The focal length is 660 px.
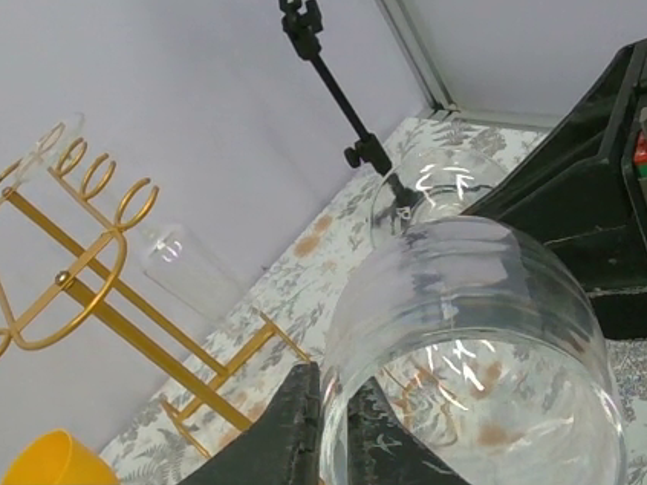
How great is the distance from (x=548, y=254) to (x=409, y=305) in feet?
0.144

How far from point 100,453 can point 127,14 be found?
0.519 meters

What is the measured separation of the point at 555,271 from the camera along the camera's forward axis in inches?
5.96

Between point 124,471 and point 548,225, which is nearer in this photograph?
point 548,225

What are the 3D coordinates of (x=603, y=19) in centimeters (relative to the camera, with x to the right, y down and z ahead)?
(29.0, -23.1, 68.9)

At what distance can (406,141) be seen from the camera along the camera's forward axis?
932 millimetres

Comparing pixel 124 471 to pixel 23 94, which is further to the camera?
pixel 124 471

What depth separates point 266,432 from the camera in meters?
0.099

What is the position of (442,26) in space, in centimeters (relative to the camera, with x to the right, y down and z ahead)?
(15.6, -28.0, 87.5)

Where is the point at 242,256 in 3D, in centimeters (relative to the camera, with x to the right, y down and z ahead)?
(-10.6, 1.9, 87.2)

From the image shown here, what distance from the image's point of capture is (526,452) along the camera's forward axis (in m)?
0.142

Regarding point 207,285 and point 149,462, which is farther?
point 207,285

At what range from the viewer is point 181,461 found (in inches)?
28.31

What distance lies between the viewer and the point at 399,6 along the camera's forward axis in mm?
903

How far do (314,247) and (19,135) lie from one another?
369mm

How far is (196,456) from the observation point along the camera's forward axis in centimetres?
71.0

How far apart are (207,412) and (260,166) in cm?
31.7

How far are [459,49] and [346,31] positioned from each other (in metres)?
0.152

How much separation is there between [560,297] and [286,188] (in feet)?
2.495

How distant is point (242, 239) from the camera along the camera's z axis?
867 mm

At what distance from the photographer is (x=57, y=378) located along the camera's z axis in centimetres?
76.5

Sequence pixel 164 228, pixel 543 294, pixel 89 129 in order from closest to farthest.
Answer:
pixel 543 294 → pixel 89 129 → pixel 164 228

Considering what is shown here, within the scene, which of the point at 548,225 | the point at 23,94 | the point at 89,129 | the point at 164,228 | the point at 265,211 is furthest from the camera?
the point at 265,211
